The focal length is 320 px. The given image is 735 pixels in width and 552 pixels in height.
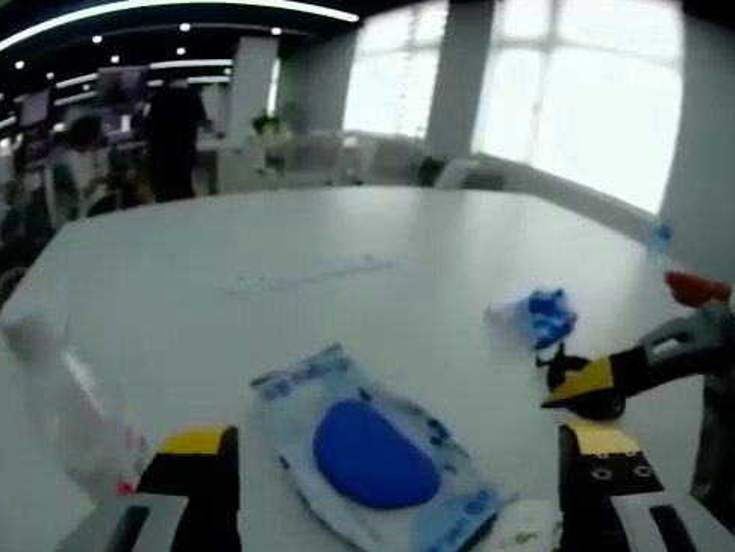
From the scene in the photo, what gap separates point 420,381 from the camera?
0.312 m

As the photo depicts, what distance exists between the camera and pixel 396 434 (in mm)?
238

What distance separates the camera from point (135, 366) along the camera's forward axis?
0.269 meters

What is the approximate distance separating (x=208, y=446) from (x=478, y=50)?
3.360m

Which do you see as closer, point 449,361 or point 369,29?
point 449,361

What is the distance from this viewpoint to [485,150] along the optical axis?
2624 mm

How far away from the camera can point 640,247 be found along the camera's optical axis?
1.190 meters

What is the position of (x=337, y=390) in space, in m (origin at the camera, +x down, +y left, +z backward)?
(0.101, 0.028, -0.274)

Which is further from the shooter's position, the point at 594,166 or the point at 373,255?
the point at 594,166

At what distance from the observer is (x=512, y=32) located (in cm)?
202.8

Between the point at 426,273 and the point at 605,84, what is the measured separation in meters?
2.366

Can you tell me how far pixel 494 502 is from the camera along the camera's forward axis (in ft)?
0.559

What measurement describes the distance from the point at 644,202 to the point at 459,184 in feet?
4.577

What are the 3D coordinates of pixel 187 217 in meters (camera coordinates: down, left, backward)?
(-0.150, 0.454, -0.708)

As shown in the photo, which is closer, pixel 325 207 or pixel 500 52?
pixel 325 207

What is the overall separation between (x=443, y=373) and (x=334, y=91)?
516.2 centimetres

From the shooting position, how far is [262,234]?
64.2cm

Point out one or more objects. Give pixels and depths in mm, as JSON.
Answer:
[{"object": "white table", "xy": [278, 272], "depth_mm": 496}]
